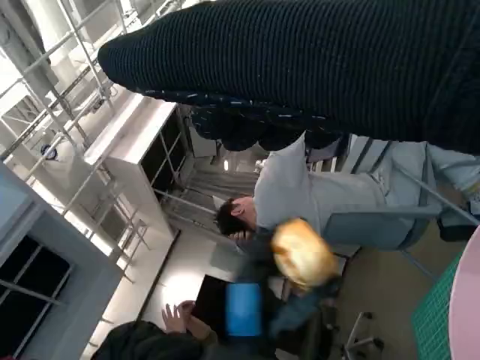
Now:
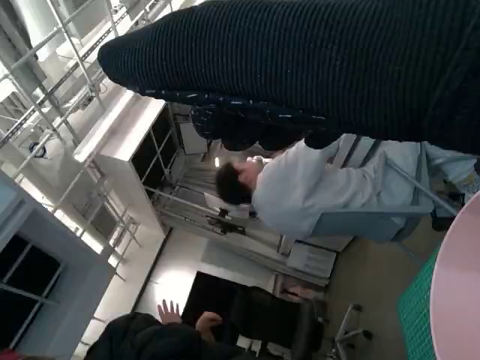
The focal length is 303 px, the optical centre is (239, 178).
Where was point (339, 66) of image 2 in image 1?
on the gripper
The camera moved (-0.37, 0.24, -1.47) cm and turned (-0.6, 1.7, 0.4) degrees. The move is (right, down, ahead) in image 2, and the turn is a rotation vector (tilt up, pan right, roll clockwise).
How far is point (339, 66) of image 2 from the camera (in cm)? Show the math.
Same point in image 1: it moves with the camera, so can't triangulate
Depth by eye ~ 7.4 cm
